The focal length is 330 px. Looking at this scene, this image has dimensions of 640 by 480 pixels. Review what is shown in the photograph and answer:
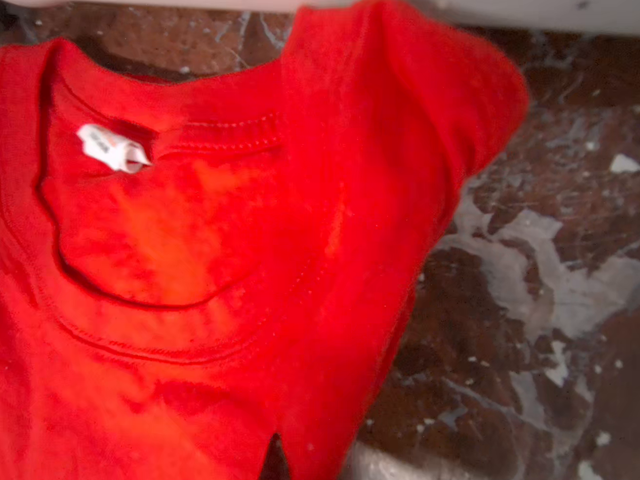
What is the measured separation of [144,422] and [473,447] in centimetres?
12.3

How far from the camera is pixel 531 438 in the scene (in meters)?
0.109

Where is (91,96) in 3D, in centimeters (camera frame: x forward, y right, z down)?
(14.1, -10.1, -5.9)

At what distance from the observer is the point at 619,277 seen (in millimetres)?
105

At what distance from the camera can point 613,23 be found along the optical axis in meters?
0.102

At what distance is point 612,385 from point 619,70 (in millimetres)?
87

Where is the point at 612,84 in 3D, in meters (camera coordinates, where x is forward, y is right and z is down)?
(0.108, 0.085, -0.042)

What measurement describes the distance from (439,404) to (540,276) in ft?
0.168

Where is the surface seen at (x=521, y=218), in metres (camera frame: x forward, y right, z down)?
(0.112, 0.064, -0.006)

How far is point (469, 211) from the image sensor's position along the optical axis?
11.6cm

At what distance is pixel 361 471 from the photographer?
0.121 meters

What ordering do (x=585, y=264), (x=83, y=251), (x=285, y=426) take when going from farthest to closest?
1. (x=83, y=251)
2. (x=585, y=264)
3. (x=285, y=426)

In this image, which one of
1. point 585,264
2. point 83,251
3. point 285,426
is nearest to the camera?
point 285,426

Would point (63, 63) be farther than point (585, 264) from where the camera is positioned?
Yes

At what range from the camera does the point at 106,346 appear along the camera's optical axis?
129 mm

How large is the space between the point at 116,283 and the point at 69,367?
1.82 inches

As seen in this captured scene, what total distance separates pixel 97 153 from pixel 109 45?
2.64 inches

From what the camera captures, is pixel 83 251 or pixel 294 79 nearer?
pixel 294 79

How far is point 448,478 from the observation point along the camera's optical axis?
114 mm

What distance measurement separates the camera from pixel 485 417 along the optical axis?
0.368 feet

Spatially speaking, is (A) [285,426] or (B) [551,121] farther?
(B) [551,121]

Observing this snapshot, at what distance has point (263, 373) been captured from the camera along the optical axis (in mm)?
112

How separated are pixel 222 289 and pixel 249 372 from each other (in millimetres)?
29
